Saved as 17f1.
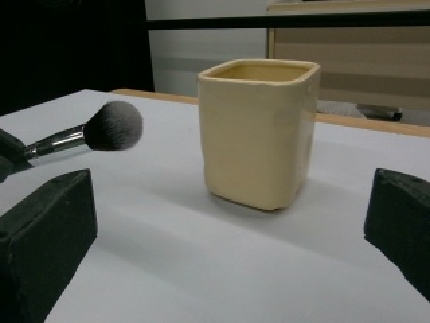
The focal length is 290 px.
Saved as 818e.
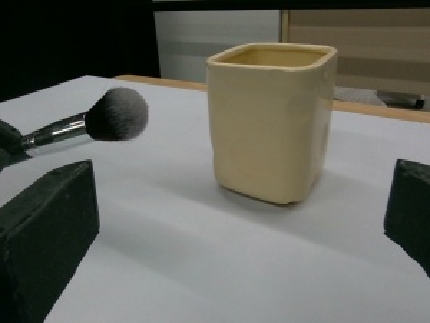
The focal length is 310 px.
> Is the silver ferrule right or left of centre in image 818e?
left
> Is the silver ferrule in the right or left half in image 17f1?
left
